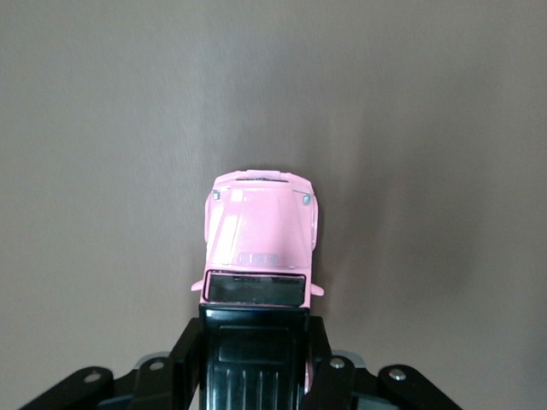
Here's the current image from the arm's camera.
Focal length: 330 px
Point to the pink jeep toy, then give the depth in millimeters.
(261, 256), 140 mm

